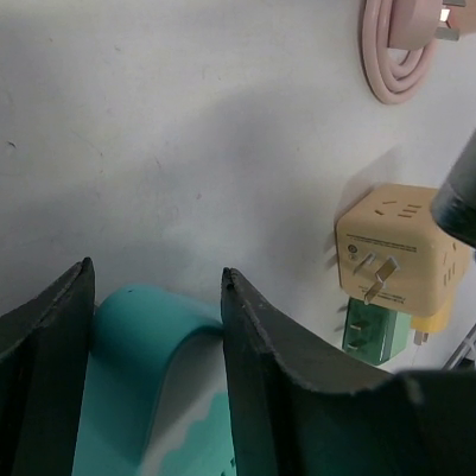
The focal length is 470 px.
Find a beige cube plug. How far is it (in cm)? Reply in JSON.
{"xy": [400, 265], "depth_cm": 25.2}
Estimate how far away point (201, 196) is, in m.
0.20
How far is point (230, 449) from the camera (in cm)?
18.2
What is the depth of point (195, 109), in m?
0.18
